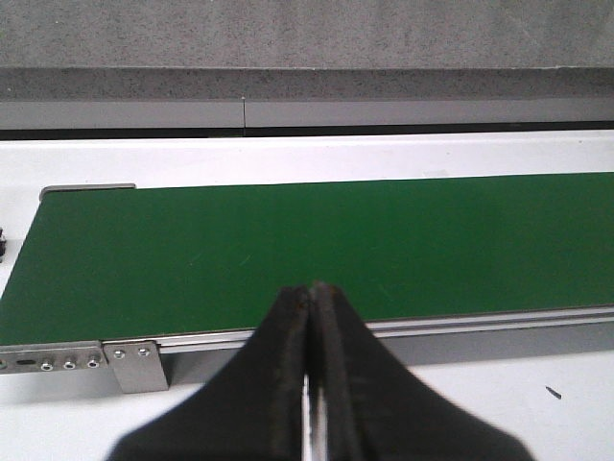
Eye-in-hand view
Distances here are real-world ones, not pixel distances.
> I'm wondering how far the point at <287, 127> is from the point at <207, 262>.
28.3 cm
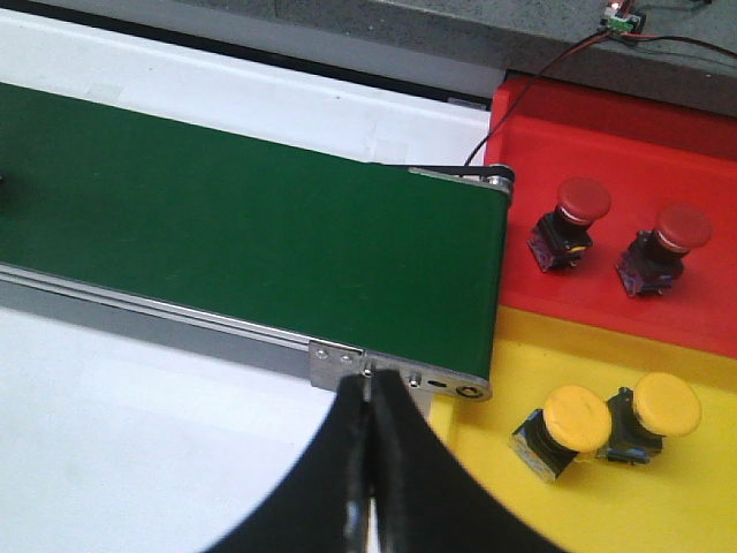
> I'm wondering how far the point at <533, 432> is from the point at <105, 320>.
30.9 cm
